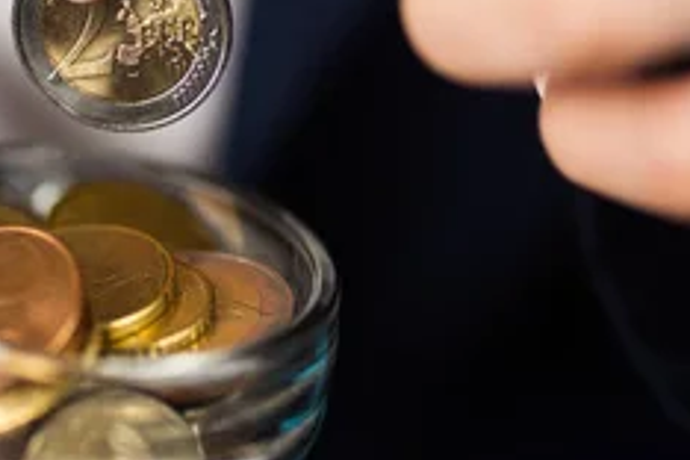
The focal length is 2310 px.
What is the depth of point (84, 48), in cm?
29.7
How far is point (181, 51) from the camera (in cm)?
29.9
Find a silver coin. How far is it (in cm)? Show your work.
Position in the image: (125, 45)
Edges: (16, 42), (228, 51)
Size in pixels = sqrt((228 - 16)**2 + (51 - 42)**2) = 212 px
Physical size ~ 2.7 cm
Depth = focal length * physical size / size in pixels = 2310 * 2.7 / 212 = 29.4 cm
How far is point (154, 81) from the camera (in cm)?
29.8
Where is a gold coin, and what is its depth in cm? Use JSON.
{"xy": [101, 455], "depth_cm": 24.3}
